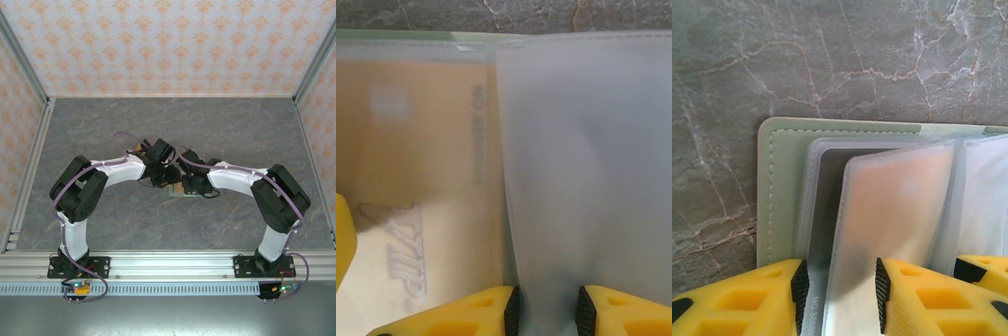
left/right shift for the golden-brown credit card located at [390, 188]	Left by 4.5 cm
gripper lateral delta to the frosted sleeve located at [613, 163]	Right by 1.6 cm
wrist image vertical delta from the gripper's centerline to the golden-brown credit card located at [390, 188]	Up by 3.0 cm
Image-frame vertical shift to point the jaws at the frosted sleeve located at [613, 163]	Up
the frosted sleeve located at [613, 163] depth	8.3 cm
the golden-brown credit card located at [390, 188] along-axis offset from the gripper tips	1.1 cm
